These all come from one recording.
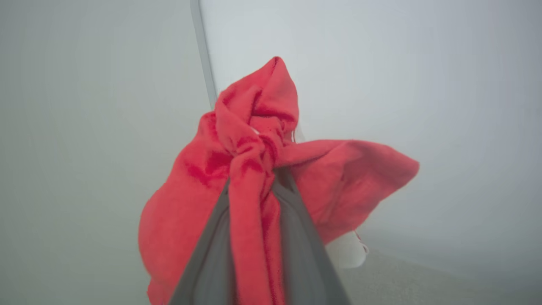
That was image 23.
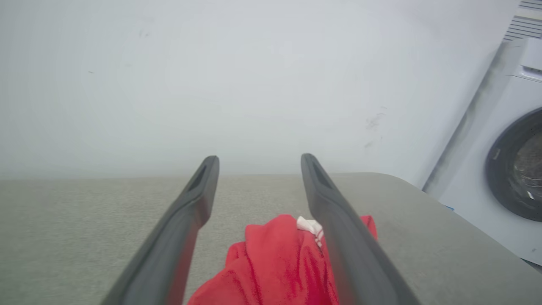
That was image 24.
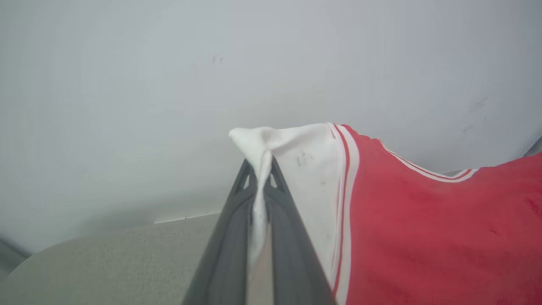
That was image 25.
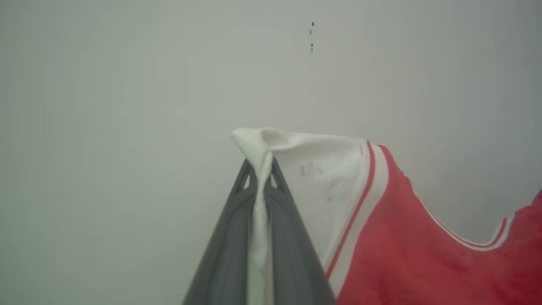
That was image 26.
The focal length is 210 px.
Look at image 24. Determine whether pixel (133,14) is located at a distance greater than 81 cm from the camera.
no
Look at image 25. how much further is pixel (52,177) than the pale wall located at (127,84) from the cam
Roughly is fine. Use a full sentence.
Behind the pale wall located at (127,84), at a greater camera distance, sits pixel (52,177), by 9 cm.
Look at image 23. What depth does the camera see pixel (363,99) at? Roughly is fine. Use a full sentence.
Pixel (363,99) sits 44 cm from the camera.
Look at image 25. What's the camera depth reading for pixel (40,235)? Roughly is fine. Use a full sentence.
Pixel (40,235) appears at a camera distance of 48 cm.
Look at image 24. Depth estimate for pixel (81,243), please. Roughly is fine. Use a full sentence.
Pixel (81,243) sits 23 cm from the camera.
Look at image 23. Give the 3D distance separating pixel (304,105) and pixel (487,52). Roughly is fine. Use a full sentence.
Going straight from pixel (304,105) to pixel (487,52) covers 34 cm.
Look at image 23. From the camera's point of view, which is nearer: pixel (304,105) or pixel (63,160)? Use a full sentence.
From the camera's viewpoint, the closer of pixel (304,105) and pixel (63,160) is pixel (63,160).
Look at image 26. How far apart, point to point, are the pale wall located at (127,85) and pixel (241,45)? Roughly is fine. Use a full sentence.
The direct distance between the pale wall located at (127,85) and pixel (241,45) works out to 19 cm.
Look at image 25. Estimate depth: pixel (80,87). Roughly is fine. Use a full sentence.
The depth at pixel (80,87) is 36 cm.
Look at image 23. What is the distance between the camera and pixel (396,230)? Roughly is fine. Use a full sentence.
From where the picture was taken, pixel (396,230) is about 49 cm away.
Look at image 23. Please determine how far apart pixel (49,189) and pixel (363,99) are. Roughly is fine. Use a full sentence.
The segment joining pixel (49,189) and pixel (363,99) has a length of 63 cm.
